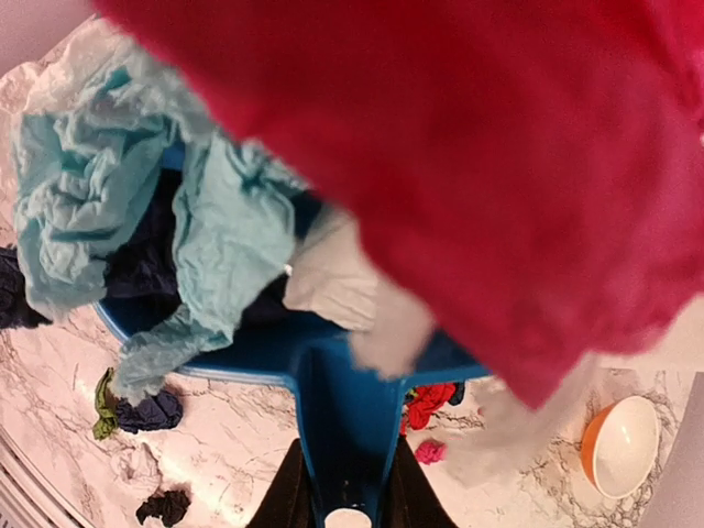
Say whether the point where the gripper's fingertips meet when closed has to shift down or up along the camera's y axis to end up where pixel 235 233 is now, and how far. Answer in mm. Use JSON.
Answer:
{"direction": "up", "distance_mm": 57}

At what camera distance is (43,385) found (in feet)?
0.963

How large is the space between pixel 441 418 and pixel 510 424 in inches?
3.21

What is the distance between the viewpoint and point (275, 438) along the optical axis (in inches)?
12.50

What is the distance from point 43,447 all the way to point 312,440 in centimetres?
39.9

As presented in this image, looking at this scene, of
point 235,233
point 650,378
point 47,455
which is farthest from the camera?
point 650,378

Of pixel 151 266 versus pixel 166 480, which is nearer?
pixel 151 266

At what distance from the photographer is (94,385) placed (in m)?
0.304

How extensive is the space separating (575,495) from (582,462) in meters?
0.058

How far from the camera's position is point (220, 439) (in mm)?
310

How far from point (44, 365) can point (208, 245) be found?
15.21 inches

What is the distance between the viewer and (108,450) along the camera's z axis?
289mm

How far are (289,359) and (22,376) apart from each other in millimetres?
414

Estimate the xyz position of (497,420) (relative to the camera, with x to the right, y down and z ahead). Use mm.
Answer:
(159, 164, 346)

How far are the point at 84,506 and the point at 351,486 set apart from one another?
1.258 ft

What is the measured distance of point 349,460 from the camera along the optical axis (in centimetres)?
7.5

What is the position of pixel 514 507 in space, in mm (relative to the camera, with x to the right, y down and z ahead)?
(185, 266, 321)

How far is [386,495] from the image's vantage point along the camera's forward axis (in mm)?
75

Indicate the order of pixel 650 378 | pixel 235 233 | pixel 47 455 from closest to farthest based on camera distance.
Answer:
pixel 235 233, pixel 47 455, pixel 650 378

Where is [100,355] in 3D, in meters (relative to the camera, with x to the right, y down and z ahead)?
(-0.238, 0.093, 0.313)

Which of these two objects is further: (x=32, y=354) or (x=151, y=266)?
(x=32, y=354)

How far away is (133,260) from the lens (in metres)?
0.073

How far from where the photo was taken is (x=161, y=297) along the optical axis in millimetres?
78

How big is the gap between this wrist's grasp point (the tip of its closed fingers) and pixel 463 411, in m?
0.295

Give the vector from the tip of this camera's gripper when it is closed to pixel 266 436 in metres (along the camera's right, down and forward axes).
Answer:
(-0.071, 0.107, 0.223)

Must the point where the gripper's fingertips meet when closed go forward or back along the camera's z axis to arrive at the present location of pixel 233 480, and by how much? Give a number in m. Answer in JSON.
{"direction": "forward", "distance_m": 0.207}

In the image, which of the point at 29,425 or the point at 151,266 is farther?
the point at 29,425
